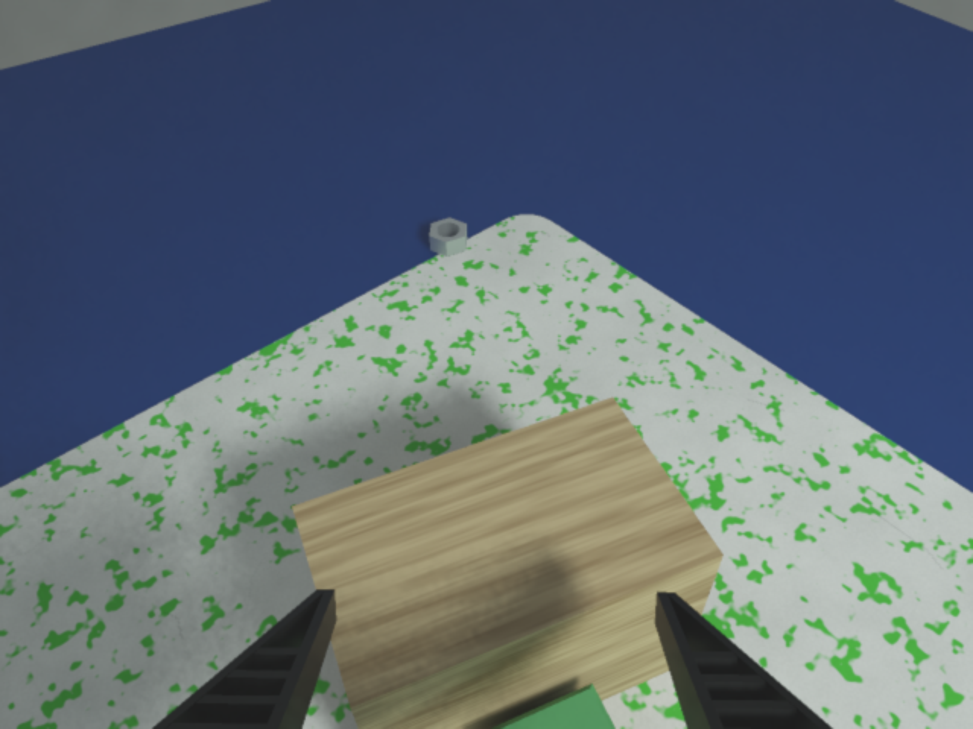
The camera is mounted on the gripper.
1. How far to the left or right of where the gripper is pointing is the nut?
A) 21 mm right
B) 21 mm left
B
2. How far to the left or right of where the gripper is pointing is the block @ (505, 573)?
2 mm right
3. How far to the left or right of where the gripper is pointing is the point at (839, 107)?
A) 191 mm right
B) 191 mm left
A
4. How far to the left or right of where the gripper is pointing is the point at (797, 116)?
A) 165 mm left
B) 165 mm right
B
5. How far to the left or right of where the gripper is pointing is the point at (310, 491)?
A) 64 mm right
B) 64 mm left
B
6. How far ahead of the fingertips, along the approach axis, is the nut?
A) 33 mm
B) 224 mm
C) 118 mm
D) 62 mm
B
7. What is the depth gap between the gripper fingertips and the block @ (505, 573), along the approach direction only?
29 mm
